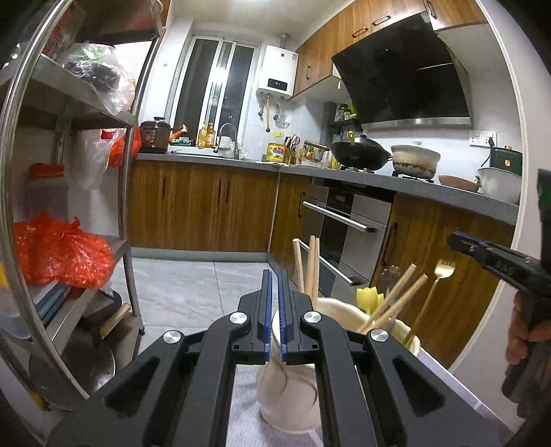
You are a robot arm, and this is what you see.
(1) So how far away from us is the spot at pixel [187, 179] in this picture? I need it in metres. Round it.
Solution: Approx. 1.36 metres
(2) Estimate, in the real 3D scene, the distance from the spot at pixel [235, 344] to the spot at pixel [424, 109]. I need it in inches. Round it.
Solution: Approx. 52 inches
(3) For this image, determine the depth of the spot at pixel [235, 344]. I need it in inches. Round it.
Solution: Approx. 3 inches
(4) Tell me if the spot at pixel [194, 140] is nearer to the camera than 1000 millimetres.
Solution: No
